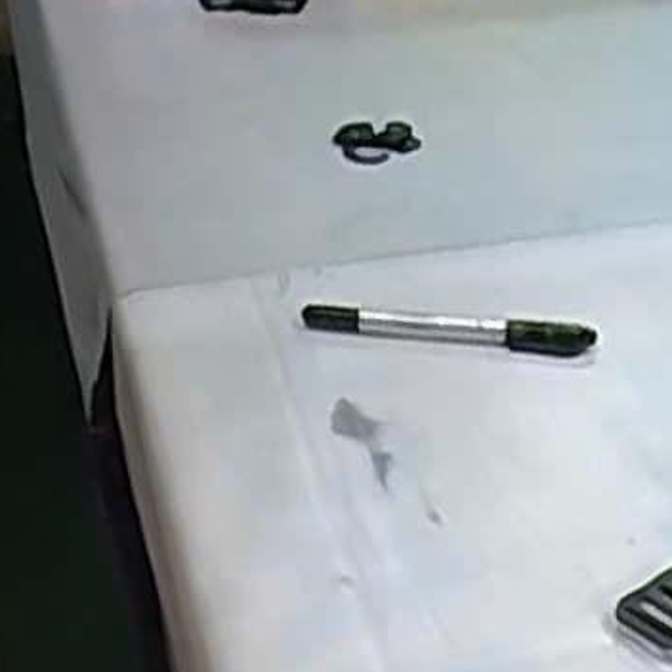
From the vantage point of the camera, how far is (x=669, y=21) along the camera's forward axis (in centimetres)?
92.5

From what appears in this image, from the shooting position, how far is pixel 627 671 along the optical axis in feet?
1.345

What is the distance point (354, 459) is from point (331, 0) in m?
0.638

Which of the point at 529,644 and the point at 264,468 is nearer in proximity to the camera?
the point at 529,644

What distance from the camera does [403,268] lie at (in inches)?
25.86

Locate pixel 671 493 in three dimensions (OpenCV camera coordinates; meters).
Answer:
(0.131, 0.062, 0.490)

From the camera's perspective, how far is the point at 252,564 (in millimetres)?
458

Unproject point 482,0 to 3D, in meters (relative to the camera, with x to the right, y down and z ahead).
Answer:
(0.122, -0.279, 1.059)

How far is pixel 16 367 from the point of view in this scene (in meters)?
1.181

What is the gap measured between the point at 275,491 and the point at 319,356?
94mm

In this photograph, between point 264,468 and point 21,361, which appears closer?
point 264,468

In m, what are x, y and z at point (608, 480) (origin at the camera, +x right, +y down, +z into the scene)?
(0.107, 0.057, 0.495)

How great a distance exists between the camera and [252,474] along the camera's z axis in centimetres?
49.8

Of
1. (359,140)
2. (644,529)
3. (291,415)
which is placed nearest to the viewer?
(644,529)

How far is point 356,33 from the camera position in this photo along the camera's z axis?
1018 mm

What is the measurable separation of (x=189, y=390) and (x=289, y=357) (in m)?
0.048

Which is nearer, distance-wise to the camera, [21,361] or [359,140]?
[359,140]

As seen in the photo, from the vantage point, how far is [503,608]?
1.442ft

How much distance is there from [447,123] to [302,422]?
0.344 meters

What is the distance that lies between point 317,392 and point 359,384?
2.0 centimetres

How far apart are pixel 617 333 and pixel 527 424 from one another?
89 millimetres

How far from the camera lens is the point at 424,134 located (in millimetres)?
786

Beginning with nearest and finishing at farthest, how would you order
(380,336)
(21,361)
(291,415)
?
(291,415) < (380,336) < (21,361)
